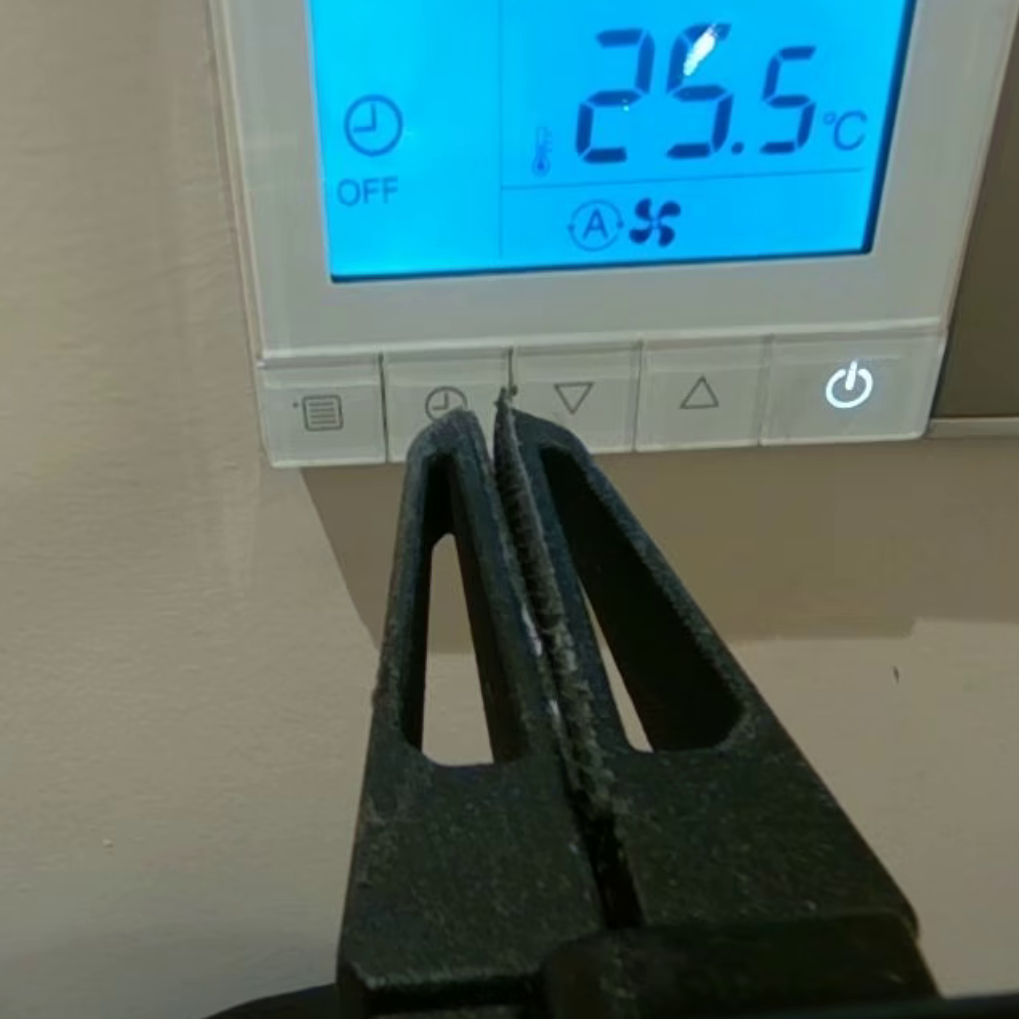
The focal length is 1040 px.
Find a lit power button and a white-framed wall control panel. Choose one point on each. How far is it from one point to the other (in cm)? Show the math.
Lit power button: pixel (848, 385), depth ≈ 12.4 cm
White-framed wall control panel: pixel (604, 316), depth ≈ 12.1 cm
Offset in the image plane ≈ 3.1 cm
Depth offset = 12.4 − 12.1 = 0.3 cm
Straight-line distance = √(offset in the image plane² + depth offset²) = √(3.1² + 0.3²) = 3.1 cm
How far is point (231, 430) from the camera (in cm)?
14.7
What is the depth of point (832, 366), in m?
0.123
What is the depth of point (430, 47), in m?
0.108
